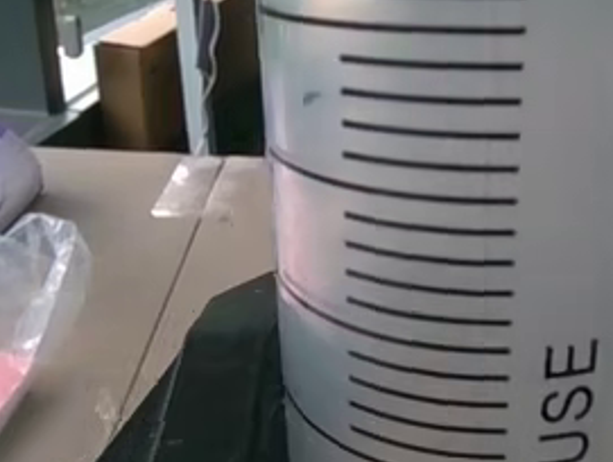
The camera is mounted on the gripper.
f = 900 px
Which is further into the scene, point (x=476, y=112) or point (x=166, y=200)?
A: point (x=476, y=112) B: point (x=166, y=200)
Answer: B: point (x=166, y=200)
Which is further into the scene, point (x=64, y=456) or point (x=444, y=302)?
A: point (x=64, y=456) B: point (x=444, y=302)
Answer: A: point (x=64, y=456)
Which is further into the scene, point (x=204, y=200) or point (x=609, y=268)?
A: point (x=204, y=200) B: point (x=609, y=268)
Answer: A: point (x=204, y=200)
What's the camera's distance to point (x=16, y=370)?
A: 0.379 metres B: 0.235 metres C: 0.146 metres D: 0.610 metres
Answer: A: 0.379 metres
